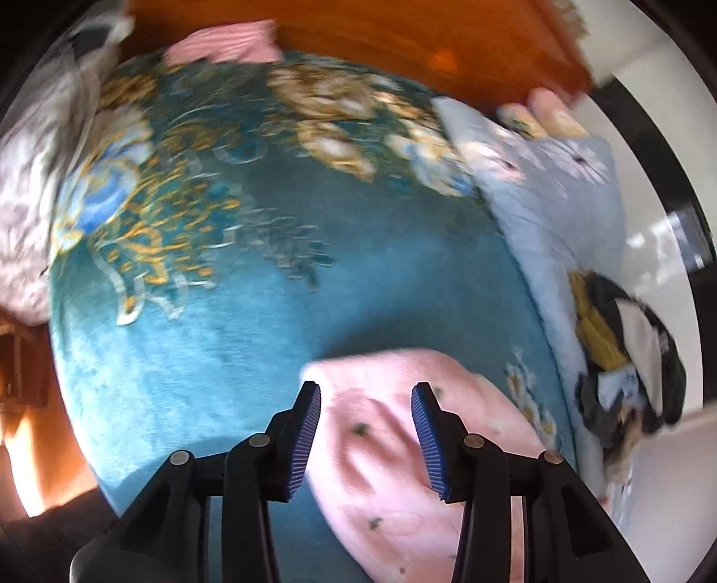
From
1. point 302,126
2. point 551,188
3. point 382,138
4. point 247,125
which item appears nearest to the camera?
point 247,125

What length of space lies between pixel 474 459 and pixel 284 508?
0.585 feet

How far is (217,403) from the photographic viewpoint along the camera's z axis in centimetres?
17.4

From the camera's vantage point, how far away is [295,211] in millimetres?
261

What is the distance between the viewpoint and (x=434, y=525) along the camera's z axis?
185 millimetres

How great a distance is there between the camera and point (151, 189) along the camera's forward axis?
0.604 ft

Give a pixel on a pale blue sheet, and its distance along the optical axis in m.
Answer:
(556,215), 0.544 m

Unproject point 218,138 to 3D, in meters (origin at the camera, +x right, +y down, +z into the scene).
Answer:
(-0.166, -0.202, 0.237)

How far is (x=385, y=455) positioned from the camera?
0.624 feet

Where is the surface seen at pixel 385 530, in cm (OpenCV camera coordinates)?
(1.9, 18.2, 18.0)

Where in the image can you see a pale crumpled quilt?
(40, 170)

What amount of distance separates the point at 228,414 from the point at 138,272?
5.31 inches

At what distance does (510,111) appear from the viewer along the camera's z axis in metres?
0.751

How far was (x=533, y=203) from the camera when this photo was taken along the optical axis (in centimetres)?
43.7

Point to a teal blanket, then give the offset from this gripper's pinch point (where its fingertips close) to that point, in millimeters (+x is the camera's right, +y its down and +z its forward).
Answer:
(215, 350), offset (-110, -8, 54)

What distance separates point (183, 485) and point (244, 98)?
1.409 ft

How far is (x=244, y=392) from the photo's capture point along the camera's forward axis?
0.613 feet

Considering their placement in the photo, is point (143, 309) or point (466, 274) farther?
point (466, 274)

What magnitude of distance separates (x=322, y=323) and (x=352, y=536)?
18.7cm

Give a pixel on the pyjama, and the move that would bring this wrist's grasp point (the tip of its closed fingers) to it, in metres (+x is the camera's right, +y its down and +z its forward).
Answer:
(403,484), offset (0.032, 0.096, 0.052)

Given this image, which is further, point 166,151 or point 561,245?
point 561,245

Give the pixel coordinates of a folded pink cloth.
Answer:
(223, 45)
